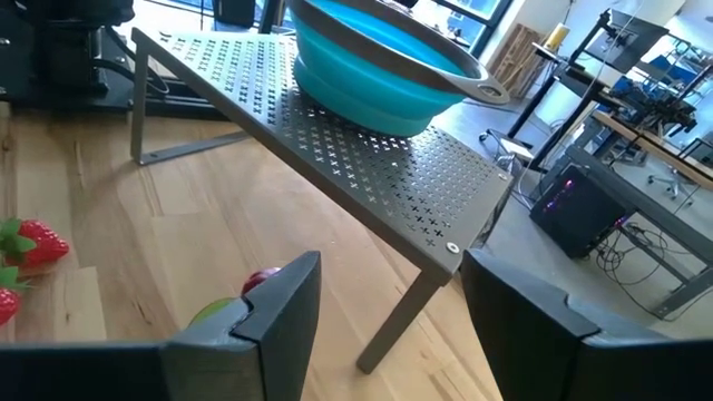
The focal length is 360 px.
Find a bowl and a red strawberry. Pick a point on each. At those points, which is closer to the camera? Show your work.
Bowl: pixel (382, 68), depth ≈ 25.1 cm
Red strawberry: pixel (8, 295), depth ≈ 21.5 cm
Depths: 21.5 < 25.1
Closer to the camera: red strawberry
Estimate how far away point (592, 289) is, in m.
2.337
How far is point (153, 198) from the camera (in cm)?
34.2
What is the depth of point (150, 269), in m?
0.287
